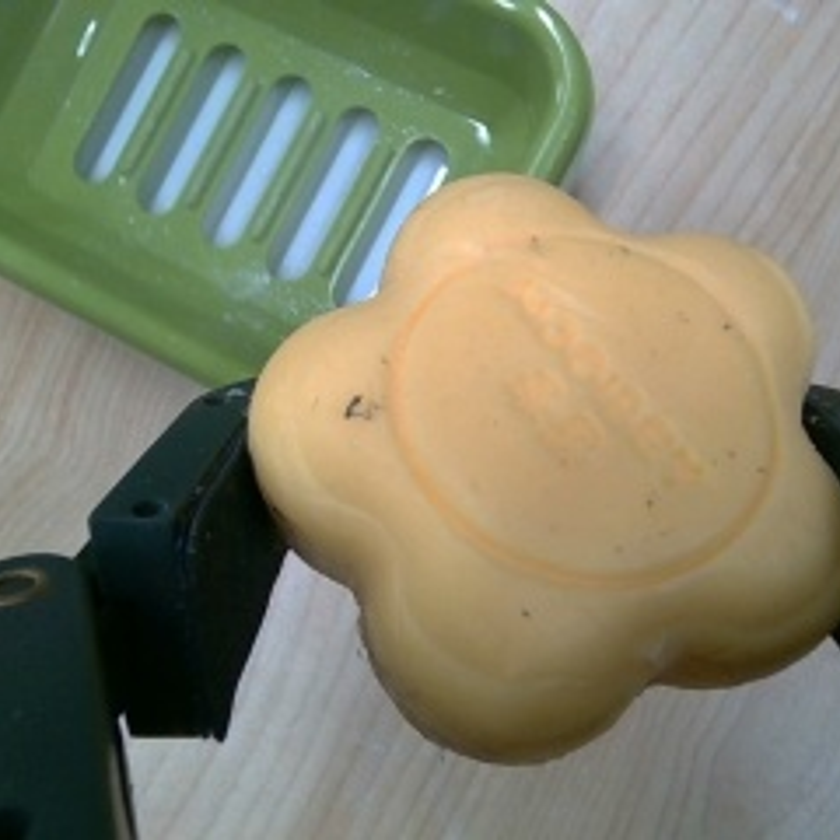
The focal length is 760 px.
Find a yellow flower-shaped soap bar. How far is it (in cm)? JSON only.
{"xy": [540, 470], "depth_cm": 6.3}
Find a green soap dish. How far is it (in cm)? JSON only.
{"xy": [176, 155], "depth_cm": 16.5}
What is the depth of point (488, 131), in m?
0.154
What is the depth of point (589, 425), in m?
0.064
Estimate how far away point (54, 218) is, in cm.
16.2
